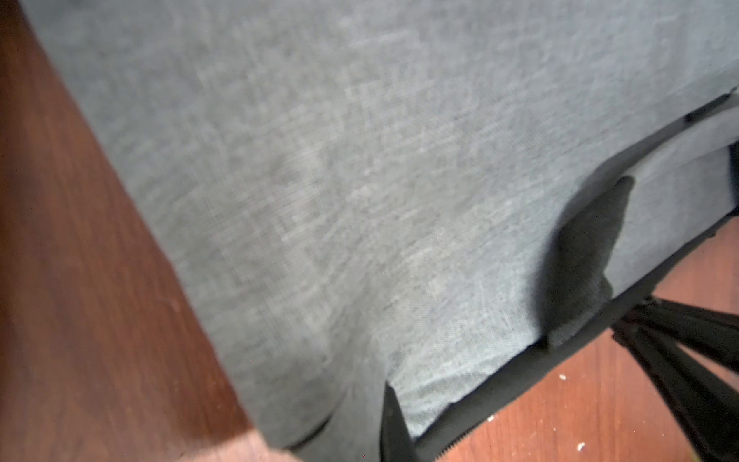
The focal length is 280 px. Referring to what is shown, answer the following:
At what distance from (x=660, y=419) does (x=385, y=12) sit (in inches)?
13.44

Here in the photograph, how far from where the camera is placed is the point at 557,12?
0.094 metres

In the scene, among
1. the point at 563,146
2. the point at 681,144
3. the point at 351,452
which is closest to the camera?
the point at 351,452

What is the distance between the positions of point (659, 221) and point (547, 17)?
13.0 centimetres

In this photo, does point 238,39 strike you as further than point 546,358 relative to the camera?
No

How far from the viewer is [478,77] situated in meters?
0.089

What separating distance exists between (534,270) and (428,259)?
57 mm

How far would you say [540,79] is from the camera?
98mm

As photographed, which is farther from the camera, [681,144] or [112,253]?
[681,144]

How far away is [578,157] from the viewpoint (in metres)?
0.113

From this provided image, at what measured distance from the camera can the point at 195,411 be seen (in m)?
0.096

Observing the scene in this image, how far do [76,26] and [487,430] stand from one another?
0.215 metres

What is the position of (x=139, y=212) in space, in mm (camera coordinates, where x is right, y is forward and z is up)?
(-68, 83, 5)

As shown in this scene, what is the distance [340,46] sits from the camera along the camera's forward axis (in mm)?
74

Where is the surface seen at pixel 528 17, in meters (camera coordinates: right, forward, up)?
(0.052, 0.091, 0.065)

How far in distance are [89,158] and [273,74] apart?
58mm

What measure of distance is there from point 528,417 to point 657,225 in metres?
0.125

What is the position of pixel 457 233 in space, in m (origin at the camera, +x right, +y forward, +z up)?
(0.031, 0.098, -0.001)

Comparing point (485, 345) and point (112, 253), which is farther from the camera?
point (485, 345)

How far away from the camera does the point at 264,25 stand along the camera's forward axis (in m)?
0.070

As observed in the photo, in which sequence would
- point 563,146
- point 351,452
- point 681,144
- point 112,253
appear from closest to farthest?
point 351,452
point 112,253
point 563,146
point 681,144

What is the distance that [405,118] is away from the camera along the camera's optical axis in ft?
0.271

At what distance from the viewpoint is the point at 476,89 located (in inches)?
3.52
